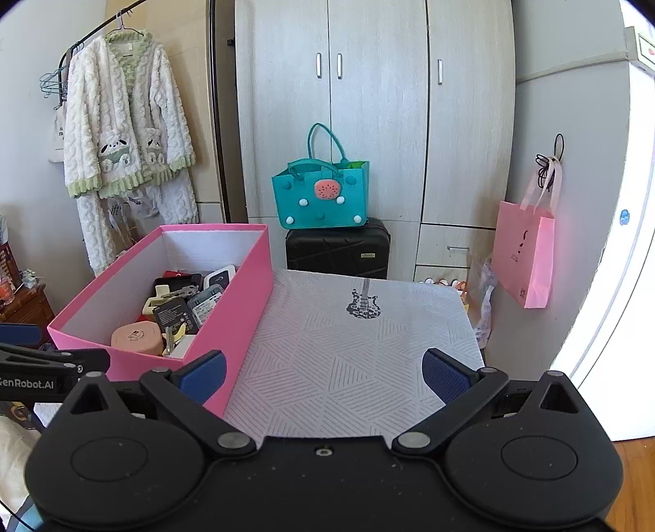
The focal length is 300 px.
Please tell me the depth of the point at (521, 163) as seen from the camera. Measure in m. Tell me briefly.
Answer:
I'd estimate 0.903 m.
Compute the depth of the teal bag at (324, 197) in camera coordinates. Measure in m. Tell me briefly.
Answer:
It's roughly 0.946 m from the lens.
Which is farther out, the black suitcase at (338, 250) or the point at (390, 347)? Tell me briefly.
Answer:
Looks like the black suitcase at (338, 250).
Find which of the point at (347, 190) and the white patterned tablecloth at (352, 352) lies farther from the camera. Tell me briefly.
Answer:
I'd go with the point at (347, 190).
